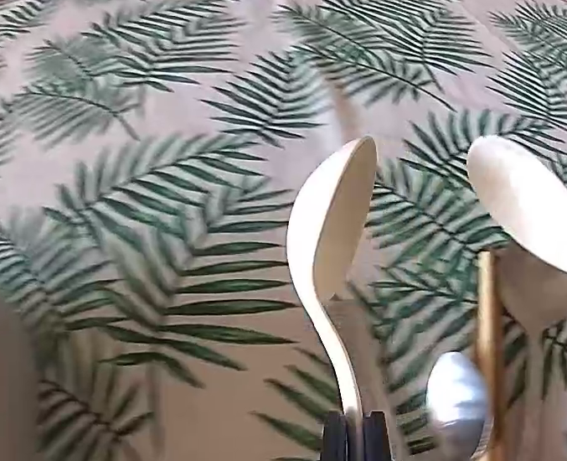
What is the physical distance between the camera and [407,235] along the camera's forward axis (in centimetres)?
25.3

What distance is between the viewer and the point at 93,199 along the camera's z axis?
0.266 metres

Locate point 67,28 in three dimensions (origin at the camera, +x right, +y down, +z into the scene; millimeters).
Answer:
(-192, -180, 400)

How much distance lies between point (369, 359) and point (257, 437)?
0.189 ft

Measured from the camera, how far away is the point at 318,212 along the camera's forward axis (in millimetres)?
149

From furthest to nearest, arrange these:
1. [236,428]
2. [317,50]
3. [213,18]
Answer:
[213,18]
[317,50]
[236,428]

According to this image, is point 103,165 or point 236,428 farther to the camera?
point 103,165

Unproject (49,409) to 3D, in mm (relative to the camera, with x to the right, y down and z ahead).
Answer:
(-100, 70, 191)

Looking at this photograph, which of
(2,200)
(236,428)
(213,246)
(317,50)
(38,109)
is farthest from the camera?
(317,50)

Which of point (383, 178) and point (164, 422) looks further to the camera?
point (383, 178)

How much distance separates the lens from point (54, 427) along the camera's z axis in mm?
186

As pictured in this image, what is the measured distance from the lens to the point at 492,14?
1.450 feet

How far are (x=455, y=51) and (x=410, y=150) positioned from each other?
0.142m

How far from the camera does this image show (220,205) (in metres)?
0.262

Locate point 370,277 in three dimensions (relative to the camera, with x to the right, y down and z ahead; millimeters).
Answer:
(40, 21, 236)

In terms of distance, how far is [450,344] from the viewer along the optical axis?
21.3cm

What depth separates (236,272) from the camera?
23.6 centimetres

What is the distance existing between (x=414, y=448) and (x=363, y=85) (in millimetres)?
241

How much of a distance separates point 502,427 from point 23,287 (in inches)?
8.92

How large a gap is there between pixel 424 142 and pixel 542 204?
14.6cm

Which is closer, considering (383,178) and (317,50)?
(383,178)

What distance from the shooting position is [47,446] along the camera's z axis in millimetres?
181

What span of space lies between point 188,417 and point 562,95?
0.352 metres
